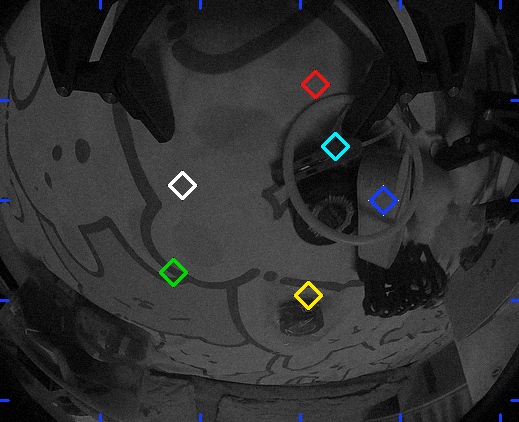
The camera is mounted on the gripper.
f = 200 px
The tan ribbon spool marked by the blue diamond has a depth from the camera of 0.091 m.
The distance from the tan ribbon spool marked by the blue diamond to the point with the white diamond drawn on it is 0.121 m.
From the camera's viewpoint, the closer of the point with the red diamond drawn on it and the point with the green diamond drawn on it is the point with the red diamond drawn on it.
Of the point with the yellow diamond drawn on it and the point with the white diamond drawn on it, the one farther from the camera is the point with the yellow diamond drawn on it.
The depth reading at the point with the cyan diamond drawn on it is 0.092 m.
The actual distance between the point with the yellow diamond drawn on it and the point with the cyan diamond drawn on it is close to 0.156 m.
